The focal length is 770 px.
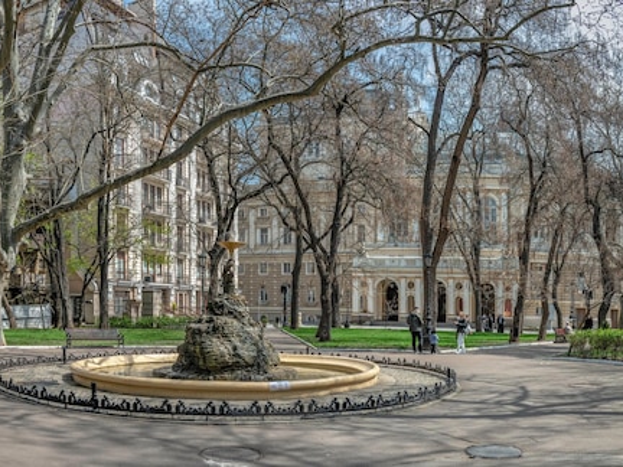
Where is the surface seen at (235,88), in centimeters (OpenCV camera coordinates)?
(-305, -586, 3146)

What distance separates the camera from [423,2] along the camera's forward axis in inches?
681

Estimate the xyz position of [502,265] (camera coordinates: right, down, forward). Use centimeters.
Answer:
(1483, 252, 5940)

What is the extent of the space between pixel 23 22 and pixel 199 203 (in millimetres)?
43746

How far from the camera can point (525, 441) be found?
1062cm

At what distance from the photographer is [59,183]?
132ft

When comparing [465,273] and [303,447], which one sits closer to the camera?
[303,447]

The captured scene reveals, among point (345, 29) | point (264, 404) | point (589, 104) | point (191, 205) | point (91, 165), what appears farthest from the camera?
point (191, 205)

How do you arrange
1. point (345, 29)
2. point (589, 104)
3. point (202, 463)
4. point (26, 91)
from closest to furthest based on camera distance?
point (202, 463), point (345, 29), point (26, 91), point (589, 104)

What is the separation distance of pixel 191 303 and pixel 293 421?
6071cm

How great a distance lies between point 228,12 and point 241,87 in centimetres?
1280

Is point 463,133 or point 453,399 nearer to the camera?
point 453,399

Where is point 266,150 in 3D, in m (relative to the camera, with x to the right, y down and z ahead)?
(-2.14, -3.93, 36.77)

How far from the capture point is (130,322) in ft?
150

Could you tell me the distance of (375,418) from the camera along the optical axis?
12.2 m

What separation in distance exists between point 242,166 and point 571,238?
62.3 feet

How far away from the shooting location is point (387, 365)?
20.8 meters

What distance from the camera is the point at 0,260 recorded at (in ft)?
70.8

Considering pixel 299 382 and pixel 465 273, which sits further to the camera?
pixel 465 273

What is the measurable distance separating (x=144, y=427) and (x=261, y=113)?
21857mm

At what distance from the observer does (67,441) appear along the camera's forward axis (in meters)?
9.99

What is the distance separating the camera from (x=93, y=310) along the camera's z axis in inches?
2390

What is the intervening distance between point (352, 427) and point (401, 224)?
3059 centimetres
